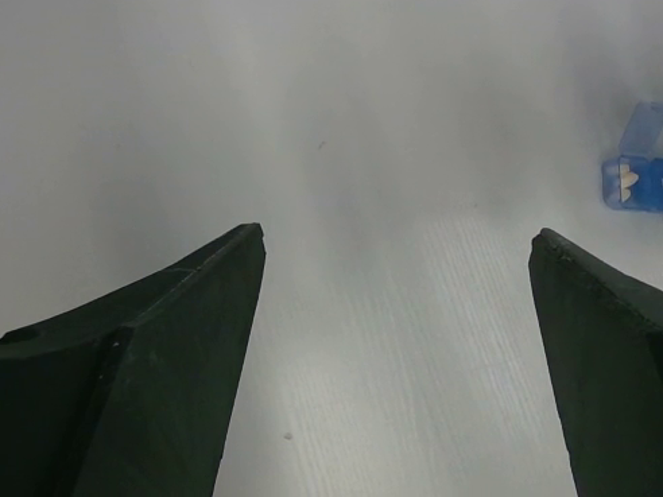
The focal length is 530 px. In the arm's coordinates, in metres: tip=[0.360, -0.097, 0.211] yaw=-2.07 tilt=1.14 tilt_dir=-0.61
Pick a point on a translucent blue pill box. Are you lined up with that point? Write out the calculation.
Translucent blue pill box: at (639, 181)
Spot straight below the gripper: (324, 280)
Error right in the image ≈ 0.224 m
Error up in the image ≈ 0.072 m
Image right, in the arm's axes = (cos(yaw), sin(yaw)) = (cos(-2.07), sin(-2.07)) = (-0.479, -0.878)
Image up, in the arm's axes = (-sin(yaw), cos(yaw)) = (0.878, -0.479)
Move = error right × image right + error up × image up = 0.224 × (-0.479, -0.878) + 0.072 × (0.878, -0.479) = (-0.044, -0.231) m
Target = tip + move = (0.360, -0.097) + (-0.044, -0.231) = (0.316, -0.328) m
Length of the move = √((-0.044)² + (-0.231)²) = 0.235 m
Lined up (within 0.02 m)? 0.235 ≥ 0.02, so no
